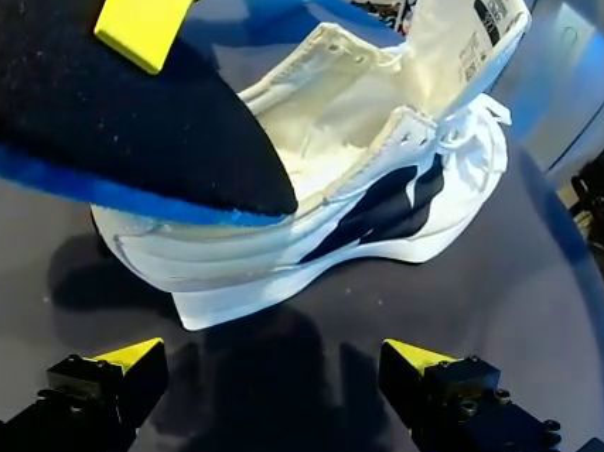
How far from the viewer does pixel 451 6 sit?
0.329 feet

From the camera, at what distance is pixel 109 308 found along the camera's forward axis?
0.160 m

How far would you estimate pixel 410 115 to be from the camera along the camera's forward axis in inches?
3.83

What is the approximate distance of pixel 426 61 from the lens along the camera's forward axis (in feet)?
0.434

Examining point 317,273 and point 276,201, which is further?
point 317,273

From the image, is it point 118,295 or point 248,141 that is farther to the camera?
point 118,295

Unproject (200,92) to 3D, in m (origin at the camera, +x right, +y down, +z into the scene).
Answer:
(-0.029, -0.040, 0.079)

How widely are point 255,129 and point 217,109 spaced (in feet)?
0.081

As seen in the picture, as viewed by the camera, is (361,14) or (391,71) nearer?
(391,71)

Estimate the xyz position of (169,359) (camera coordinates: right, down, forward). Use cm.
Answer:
(-7.7, 7.9, 15.2)

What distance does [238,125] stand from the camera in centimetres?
9.1

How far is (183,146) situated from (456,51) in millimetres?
143

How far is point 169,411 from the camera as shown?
0.136 m

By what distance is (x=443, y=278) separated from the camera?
19.4 cm

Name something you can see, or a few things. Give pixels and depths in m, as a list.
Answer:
- shoe (391, 182): 0.126 m

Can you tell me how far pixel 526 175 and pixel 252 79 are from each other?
31.4cm

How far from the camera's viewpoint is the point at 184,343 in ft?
0.517

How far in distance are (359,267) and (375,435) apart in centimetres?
10.9
